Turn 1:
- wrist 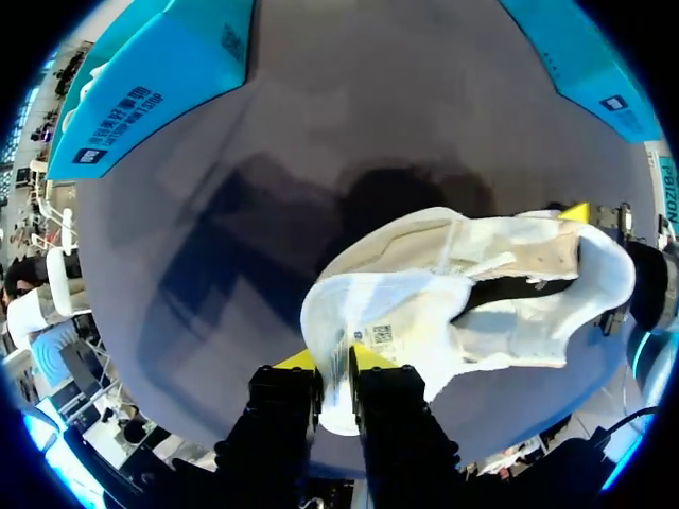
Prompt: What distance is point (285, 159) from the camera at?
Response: Approx. 184 millimeters

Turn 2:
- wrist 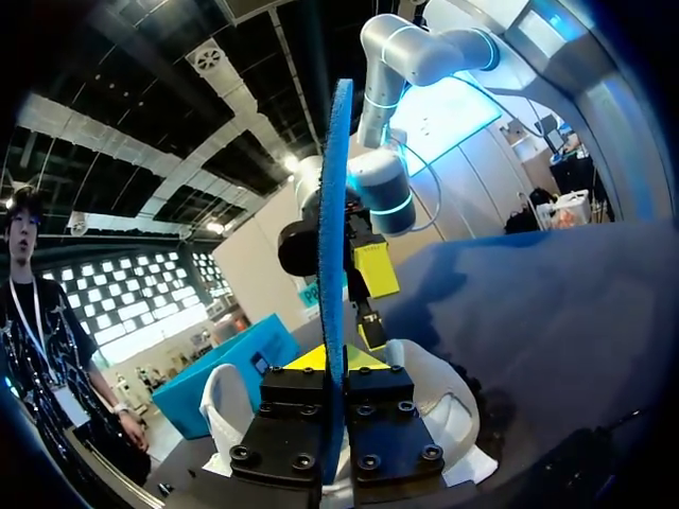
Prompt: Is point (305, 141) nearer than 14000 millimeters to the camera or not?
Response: Yes

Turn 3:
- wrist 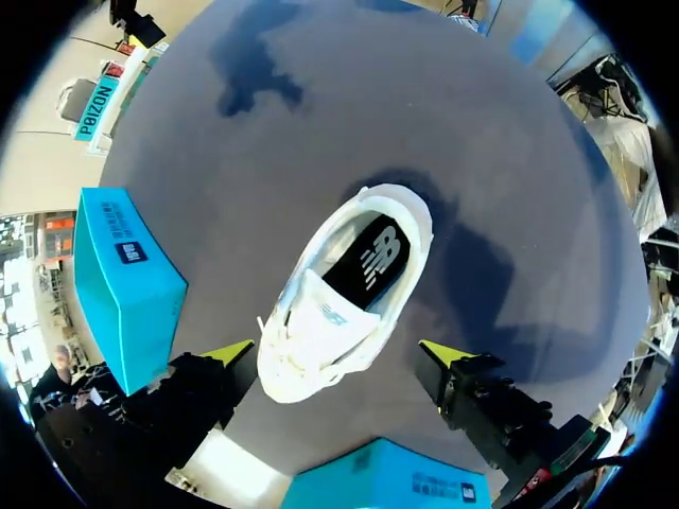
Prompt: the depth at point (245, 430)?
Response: Approx. 347 millimeters

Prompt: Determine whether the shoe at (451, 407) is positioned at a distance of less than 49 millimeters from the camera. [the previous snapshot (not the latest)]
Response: No

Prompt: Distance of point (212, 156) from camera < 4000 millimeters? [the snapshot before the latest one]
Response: No

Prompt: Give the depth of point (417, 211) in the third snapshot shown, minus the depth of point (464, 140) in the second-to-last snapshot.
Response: -1299 millimeters

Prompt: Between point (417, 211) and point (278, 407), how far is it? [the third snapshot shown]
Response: Approx. 366 millimeters

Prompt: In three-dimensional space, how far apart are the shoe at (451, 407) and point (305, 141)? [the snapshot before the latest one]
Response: Approx. 7775 millimeters

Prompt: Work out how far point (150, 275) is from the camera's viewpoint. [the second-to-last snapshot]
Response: Approx. 5871 millimeters

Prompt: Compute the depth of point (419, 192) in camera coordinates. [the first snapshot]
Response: Approx. 178 millimeters

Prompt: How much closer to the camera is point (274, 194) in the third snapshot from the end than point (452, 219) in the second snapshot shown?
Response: 1871 millimeters

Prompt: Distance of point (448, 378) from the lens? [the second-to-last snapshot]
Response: Approx. 97 millimeters

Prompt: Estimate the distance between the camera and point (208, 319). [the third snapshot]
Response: Approx. 316 millimeters

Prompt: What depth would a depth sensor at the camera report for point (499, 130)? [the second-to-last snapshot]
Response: Approx. 1882 millimeters

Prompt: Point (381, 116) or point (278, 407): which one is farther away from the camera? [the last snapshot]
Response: Point (278, 407)

